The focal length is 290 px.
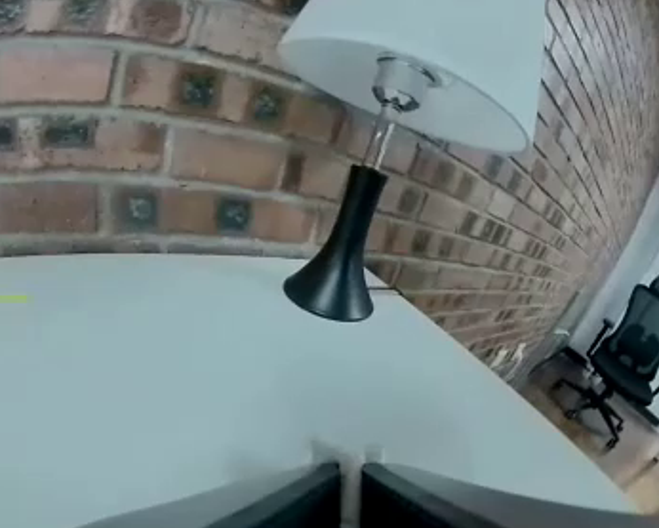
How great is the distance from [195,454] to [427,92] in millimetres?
313

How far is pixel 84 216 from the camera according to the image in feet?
0.788

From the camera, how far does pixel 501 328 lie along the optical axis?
3.055 ft

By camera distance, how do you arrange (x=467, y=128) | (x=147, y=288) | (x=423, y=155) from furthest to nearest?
1. (x=423, y=155)
2. (x=467, y=128)
3. (x=147, y=288)

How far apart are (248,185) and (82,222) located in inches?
6.90

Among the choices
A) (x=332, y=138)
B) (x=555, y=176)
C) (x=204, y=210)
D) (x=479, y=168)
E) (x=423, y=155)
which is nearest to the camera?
(x=204, y=210)

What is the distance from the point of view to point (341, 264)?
275 mm

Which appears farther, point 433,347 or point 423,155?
point 423,155

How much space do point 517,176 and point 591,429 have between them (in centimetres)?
209.2

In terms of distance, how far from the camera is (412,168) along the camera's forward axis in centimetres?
42.0

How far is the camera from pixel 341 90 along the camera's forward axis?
29.3 centimetres

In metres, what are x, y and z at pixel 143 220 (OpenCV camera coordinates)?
(-0.190, -0.051, 0.274)

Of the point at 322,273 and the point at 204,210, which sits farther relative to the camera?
the point at 204,210

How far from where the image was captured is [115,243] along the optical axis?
26.5cm

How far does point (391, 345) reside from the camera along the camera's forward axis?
24.9cm

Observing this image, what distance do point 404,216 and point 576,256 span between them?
1.176m

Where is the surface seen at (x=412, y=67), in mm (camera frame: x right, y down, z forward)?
(66, -165, 219)

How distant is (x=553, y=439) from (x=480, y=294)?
1.914 ft

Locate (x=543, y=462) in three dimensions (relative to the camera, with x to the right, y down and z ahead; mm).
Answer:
(163, 142, 151)

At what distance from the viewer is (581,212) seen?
34.59 inches

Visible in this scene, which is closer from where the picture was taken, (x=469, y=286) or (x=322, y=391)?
(x=322, y=391)

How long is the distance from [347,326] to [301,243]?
0.159 meters

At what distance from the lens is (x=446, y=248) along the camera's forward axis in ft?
1.795
